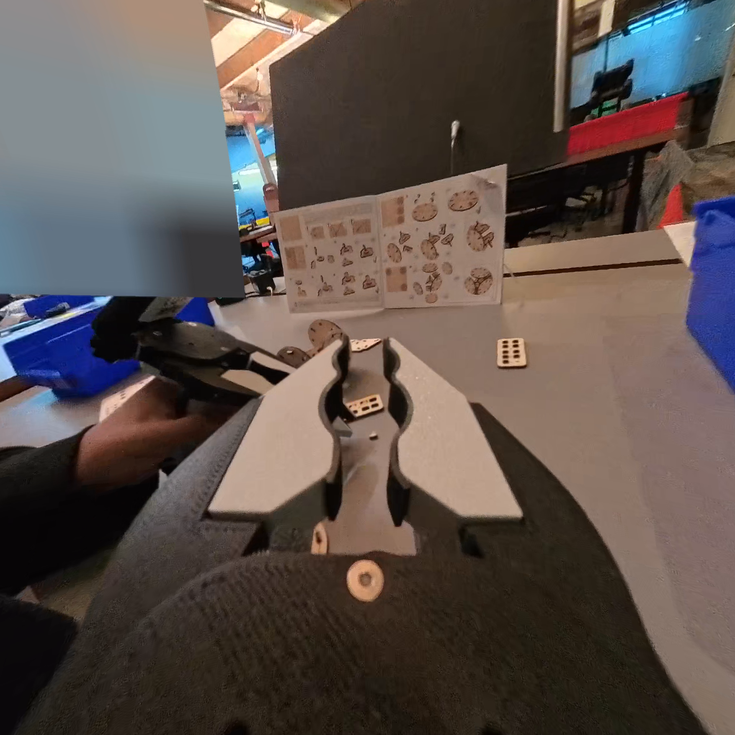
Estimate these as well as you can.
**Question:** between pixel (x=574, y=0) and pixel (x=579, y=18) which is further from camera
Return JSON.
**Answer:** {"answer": "pixel (x=579, y=18)"}

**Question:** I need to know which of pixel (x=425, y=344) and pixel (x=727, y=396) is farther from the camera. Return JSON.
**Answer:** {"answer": "pixel (x=425, y=344)"}

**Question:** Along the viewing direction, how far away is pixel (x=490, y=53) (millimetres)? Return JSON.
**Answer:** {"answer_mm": 382}

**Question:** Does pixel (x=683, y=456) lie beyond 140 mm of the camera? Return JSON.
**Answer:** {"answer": true}

